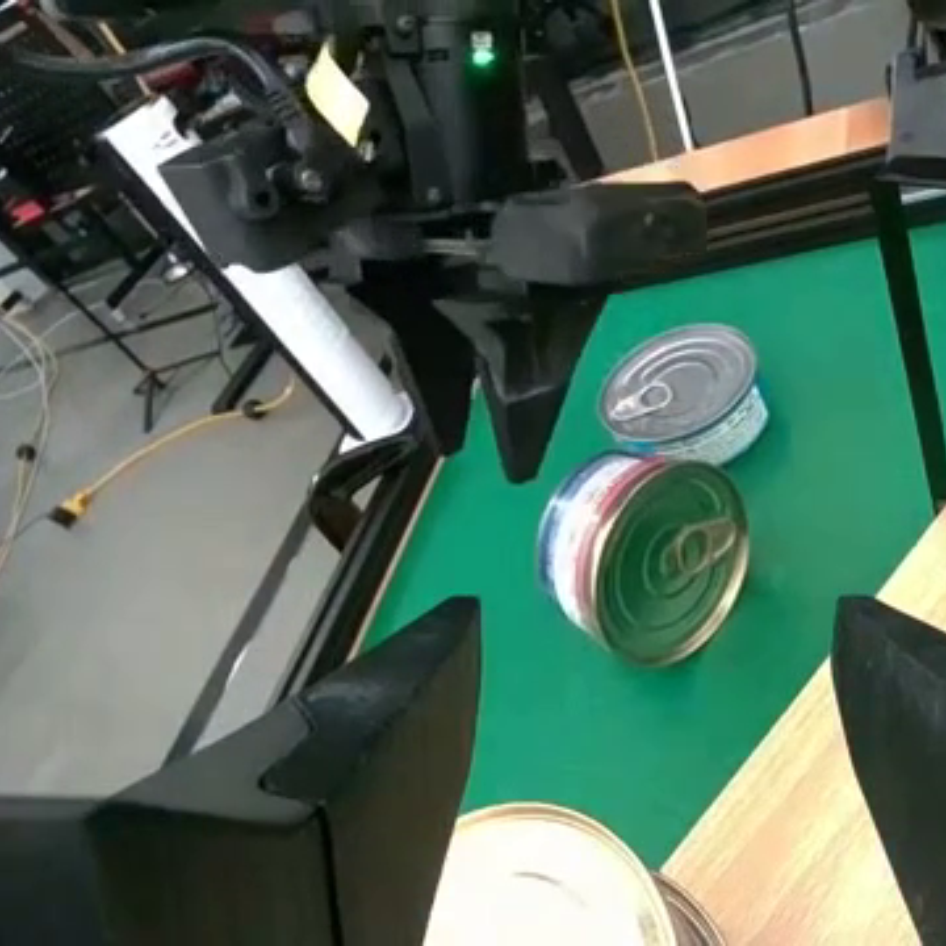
Would a gripper entering from the right border of the photo reach the silver-lidded tin located at (x=681, y=408) sooner than one entering from the left border? yes
Cutting the print down the middle and keeping only the left piece, would you still have most of the silver-lidded tin located at (x=681, y=408)? no
